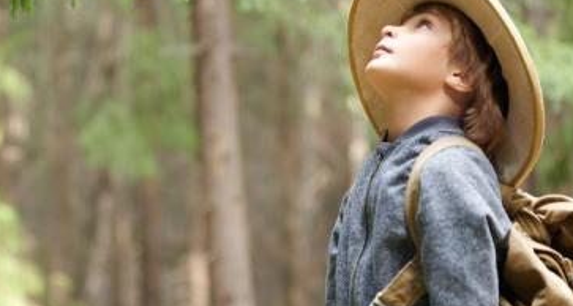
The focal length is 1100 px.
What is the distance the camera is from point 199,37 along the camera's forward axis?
10.3m

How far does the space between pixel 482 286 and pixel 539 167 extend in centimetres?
960

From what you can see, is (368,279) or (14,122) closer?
(368,279)

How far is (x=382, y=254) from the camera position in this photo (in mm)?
2625

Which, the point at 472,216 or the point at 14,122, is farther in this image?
the point at 14,122

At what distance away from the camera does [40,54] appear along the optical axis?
2439cm

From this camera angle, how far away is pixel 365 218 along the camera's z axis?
109 inches

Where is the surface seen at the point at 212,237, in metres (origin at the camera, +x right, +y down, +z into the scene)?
(-0.68, 0.77, 10.01)

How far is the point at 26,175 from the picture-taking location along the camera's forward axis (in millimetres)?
32166

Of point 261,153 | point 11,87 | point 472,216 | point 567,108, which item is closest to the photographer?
point 472,216

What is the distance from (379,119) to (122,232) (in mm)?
21230

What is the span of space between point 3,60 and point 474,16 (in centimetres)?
1531

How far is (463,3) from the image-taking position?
2900 millimetres

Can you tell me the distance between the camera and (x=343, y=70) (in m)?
10.7

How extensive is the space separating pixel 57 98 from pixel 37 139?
19.1 ft

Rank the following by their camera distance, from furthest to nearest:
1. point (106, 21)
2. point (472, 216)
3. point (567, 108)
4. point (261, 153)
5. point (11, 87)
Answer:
point (261, 153), point (106, 21), point (11, 87), point (567, 108), point (472, 216)

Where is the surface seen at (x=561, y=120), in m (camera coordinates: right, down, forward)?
(2.71, -0.31, 11.22)

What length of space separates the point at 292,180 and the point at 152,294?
3.38 m

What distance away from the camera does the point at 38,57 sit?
24.7 m

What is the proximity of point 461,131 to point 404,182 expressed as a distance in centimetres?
26

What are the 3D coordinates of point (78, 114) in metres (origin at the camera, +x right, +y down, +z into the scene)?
(-3.77, -0.71, 19.71)

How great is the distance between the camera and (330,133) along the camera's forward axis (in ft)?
85.6
